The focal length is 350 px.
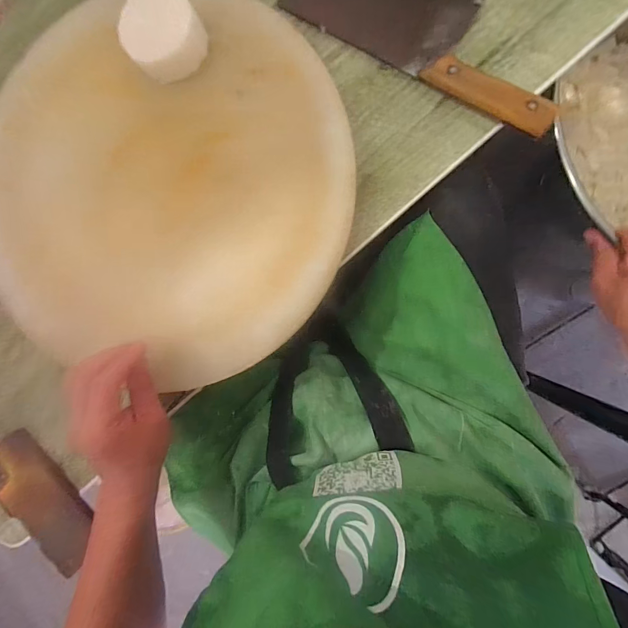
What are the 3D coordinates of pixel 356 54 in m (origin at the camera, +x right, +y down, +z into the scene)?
(0.042, -0.257, 0.327)

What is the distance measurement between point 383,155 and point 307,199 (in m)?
0.09

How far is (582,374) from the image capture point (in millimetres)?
746

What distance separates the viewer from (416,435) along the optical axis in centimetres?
36.1

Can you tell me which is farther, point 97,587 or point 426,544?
point 97,587

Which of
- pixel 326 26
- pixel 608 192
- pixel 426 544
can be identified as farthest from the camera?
pixel 608 192

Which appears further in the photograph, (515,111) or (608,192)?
(608,192)

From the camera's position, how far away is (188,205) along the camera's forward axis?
0.34 meters

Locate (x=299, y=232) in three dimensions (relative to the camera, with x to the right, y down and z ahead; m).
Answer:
(-0.015, -0.080, 0.328)

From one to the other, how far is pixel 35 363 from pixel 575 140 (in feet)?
2.85

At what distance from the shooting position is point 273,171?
0.33 m

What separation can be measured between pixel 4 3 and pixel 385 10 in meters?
0.44

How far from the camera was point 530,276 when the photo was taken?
80.3cm

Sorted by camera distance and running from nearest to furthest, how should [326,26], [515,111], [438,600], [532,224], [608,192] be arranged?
[438,600] → [515,111] → [326,26] → [608,192] → [532,224]

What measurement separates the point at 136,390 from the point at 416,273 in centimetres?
29.7

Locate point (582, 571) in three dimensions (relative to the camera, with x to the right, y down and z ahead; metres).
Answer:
(0.134, 0.127, 0.192)

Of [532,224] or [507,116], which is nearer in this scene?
[507,116]

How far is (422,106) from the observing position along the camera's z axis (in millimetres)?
327

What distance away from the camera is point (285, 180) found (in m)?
0.33

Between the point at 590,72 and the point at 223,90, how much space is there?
24.71 inches

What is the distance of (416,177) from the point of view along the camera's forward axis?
333 mm

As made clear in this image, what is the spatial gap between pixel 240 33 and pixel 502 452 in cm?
48.5

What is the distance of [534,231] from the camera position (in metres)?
0.78
